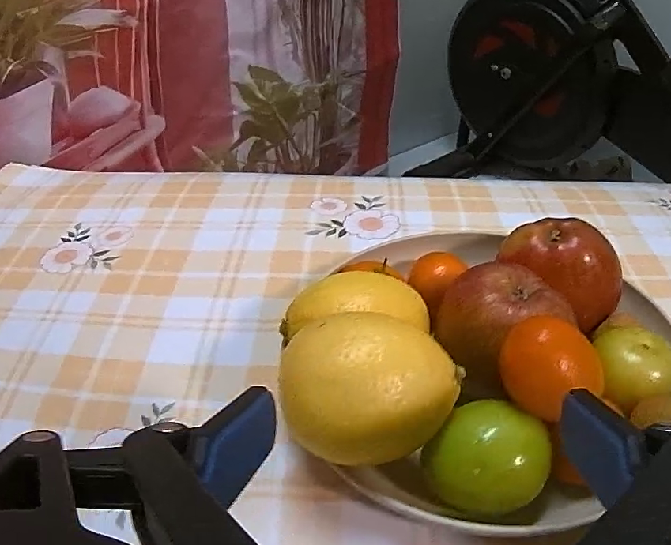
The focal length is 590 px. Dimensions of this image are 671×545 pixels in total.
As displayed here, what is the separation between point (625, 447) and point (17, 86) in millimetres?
596

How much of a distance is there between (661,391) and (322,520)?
15.2 centimetres

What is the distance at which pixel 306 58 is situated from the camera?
2.775 feet

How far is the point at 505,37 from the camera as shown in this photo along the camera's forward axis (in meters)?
1.288

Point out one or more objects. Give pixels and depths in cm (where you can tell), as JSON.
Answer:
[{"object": "orange-and-white checked floral tablecloth", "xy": [112, 293], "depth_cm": 34.5}, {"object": "black exercise bike", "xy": [626, 72], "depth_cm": 112.3}, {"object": "shallow cream ceramic plate", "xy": [669, 328]}]

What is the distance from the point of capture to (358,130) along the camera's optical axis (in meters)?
1.005

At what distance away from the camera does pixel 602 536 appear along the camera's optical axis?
0.211 feet

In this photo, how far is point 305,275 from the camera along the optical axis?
0.359 m

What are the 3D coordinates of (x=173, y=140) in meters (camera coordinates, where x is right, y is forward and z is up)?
(-0.209, 0.722, 0.165)

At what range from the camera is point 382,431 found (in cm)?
19.4

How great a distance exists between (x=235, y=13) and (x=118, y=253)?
46.1 cm

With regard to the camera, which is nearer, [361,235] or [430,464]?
[430,464]

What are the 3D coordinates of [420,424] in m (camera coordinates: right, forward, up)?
(0.028, 0.197, -0.052)

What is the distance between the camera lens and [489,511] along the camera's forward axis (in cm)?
20.0

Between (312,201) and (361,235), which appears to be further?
(312,201)

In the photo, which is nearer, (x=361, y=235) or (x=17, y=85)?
(x=361, y=235)

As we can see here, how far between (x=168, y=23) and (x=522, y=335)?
0.598 meters

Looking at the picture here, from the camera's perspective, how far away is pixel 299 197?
439 millimetres
